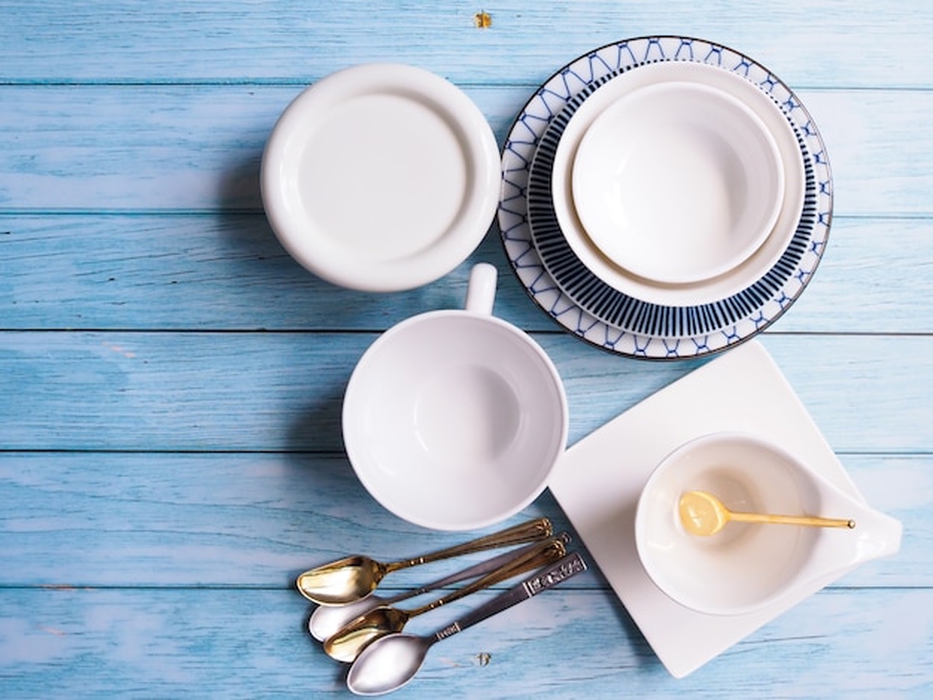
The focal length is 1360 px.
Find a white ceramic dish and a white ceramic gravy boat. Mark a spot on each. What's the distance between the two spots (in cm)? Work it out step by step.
White ceramic dish: at (637, 455), depth ≈ 75.7 cm
White ceramic gravy boat: at (751, 547), depth ≈ 73.6 cm
Gap across the image ≈ 7.7 cm
Depth gap = 75.7 - 73.6 = 2.1 cm
Distance = sqrt(gap across the image^2 + depth gap^2) = sqrt(7.7^2 + 2.1^2) = 8.0 cm
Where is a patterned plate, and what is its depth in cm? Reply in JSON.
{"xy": [593, 294], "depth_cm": 72.5}
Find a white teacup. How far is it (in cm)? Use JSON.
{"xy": [456, 416], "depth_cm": 75.3}
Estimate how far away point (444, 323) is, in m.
0.725
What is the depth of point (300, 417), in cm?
77.0
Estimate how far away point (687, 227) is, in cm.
72.5
